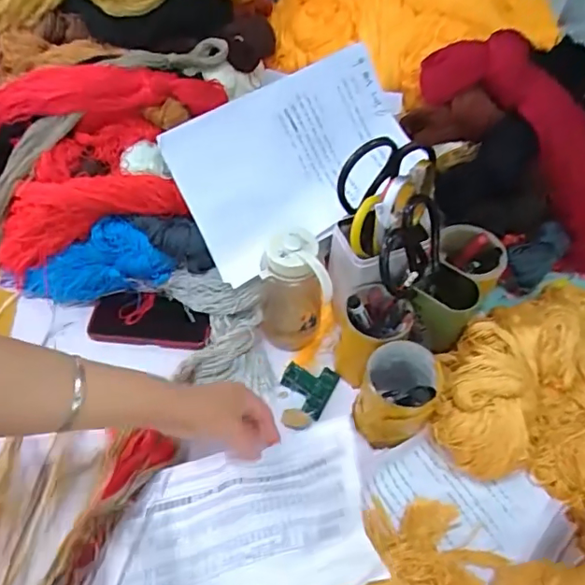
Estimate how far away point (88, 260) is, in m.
0.69
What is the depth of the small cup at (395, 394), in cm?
59.6
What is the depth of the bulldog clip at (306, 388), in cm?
66.7
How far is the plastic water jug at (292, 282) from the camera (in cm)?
65.0
